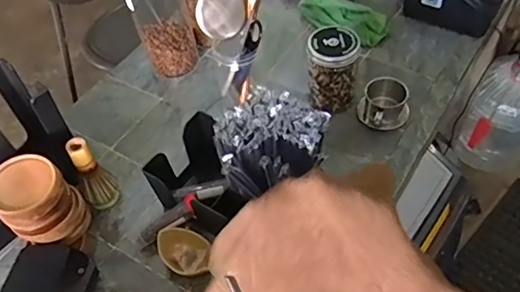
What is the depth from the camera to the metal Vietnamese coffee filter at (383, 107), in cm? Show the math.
Edges: (382, 76), (382, 131)
Actual size across the line of sight ≈ 9.9 cm
Apparent size = 131 − 76 = 55 px
Focal length ≈ 490 px
Distance from the camera = focal length × actual size / apparent size = 490 × 9.9 / 55 = 88.2 cm
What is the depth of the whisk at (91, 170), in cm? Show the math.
Edges: (73, 136), (109, 208)
Actual size across the line of sight ≈ 12.9 cm
Apparent size = √((109 − 73)² + (208 − 136)²) = 80 px
Distance from the camera = focal length × actual size / apparent size = 490 × 12.9 / 80 = 79.0 cm
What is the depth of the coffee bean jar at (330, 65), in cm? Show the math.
Edges: (334, 26), (334, 114)
Actual size across the line of sight ≈ 15.7 cm
Apparent size = 114 − 26 = 88 px
Distance from the camera = focal length × actual size / apparent size = 490 × 15.7 / 88 = 87.4 cm
